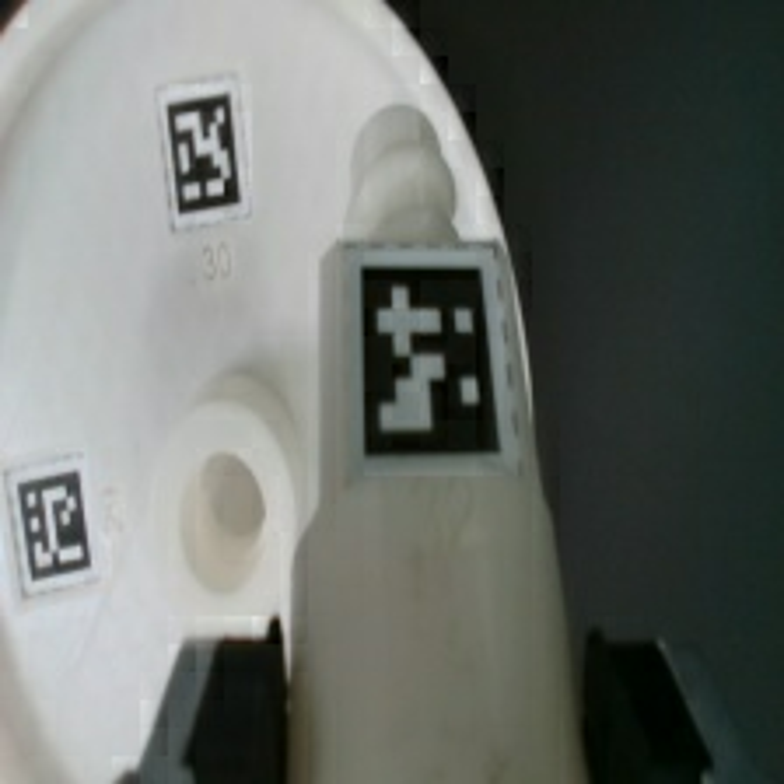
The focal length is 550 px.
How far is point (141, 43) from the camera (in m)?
0.18
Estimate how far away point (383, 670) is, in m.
0.07
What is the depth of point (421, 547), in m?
0.07
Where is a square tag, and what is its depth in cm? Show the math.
Position in the image: (204, 152)
Edge pixels: (167, 157), (244, 149)
Size in pixels = √((244 - 167)² + (157 - 149)²) = 77 px
Actual size ≈ 2.5 cm
Distance from the camera = focal length × actual size / size in pixels = 550 × 2.5 / 77 = 17.9 cm
